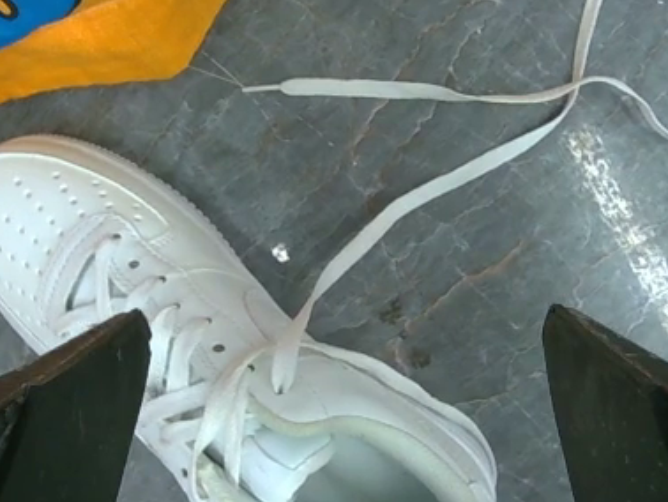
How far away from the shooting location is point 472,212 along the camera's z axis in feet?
1.089

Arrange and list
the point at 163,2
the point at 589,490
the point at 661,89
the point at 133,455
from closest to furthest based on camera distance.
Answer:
the point at 589,490 < the point at 163,2 < the point at 661,89 < the point at 133,455

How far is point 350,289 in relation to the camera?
0.338 m

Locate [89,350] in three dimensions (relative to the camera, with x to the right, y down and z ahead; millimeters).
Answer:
(-41, 17, 119)

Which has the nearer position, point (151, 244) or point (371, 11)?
point (151, 244)

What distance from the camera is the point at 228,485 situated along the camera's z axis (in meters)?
0.239

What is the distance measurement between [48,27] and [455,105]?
17.9 cm

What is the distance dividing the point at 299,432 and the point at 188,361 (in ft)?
0.152

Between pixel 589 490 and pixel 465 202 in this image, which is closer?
pixel 589 490

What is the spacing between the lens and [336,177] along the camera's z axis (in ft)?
1.095

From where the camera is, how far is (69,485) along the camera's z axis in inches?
4.28

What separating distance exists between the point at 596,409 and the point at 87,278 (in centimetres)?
20.6

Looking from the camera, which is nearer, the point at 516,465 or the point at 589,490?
the point at 589,490

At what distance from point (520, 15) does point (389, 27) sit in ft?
0.204

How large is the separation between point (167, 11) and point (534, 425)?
25.3 centimetres

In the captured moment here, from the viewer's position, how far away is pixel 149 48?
280 millimetres

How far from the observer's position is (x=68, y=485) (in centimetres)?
10.8

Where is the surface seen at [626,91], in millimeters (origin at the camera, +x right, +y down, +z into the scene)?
(137, -75, 318)

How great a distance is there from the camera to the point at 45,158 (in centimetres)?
29.1

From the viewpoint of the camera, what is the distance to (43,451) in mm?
99

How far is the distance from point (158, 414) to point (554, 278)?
0.636 feet

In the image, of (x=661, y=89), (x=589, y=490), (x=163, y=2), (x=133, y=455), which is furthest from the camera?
(x=133, y=455)

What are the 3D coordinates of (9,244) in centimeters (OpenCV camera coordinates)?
(-13.3, -0.3, 28.7)
